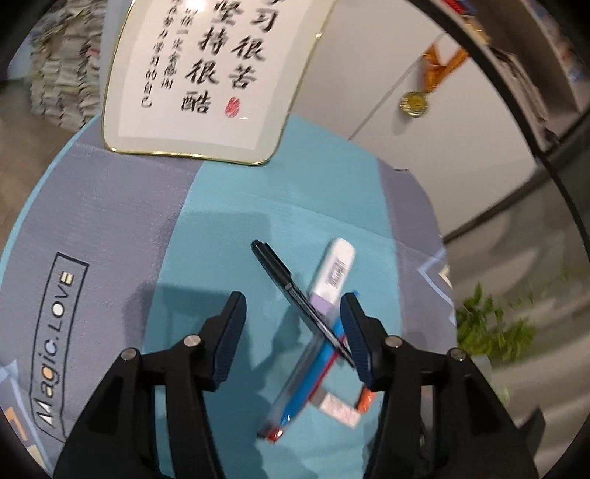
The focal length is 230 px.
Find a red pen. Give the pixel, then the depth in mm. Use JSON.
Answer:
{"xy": [274, 433], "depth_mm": 123}

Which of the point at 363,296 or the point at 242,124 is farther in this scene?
the point at 363,296

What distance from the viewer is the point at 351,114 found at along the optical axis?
0.47 metres

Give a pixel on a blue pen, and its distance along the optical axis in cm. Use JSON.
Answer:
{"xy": [313, 372], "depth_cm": 15.5}

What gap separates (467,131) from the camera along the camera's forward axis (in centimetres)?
40.1

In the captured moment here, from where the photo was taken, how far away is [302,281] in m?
0.20

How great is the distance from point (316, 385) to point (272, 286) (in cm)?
9.0

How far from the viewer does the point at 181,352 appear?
2.49 inches

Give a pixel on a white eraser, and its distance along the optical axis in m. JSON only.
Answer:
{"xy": [340, 407], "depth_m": 0.149}

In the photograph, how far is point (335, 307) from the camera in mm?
201

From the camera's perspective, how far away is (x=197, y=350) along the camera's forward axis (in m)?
0.07

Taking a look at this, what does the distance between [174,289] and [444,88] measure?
0.60 meters

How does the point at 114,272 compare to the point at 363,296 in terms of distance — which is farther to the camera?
the point at 363,296

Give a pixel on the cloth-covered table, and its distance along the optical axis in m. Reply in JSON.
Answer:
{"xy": [110, 220], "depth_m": 0.141}

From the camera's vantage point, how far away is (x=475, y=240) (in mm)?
673

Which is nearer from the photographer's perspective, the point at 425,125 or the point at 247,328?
the point at 247,328

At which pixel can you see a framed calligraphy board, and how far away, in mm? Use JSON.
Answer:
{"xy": [207, 74], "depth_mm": 152}

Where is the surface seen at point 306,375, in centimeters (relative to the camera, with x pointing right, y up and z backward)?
(0.8, -10.5, -15.4)

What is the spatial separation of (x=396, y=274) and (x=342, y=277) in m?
0.10

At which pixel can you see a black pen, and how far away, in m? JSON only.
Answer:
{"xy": [280, 275], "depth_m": 0.184}

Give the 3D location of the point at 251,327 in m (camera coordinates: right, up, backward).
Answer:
(-0.034, -0.066, -0.163)

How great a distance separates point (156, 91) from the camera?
0.471ft

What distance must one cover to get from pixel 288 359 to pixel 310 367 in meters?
0.02
